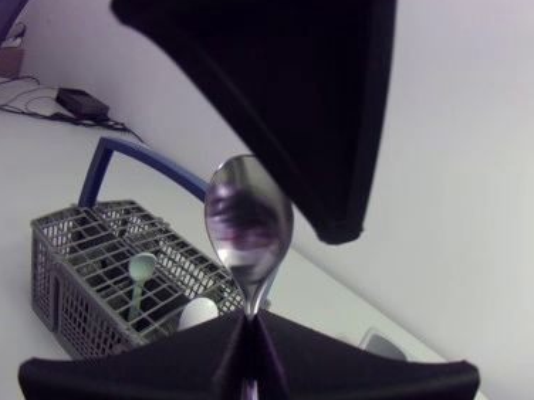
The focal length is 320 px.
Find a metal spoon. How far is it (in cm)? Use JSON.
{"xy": [246, 202], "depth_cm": 9.9}
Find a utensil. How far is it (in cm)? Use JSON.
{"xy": [202, 311], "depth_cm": 22.9}
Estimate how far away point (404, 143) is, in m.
0.615
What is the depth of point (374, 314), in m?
0.660
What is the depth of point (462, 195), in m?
0.570
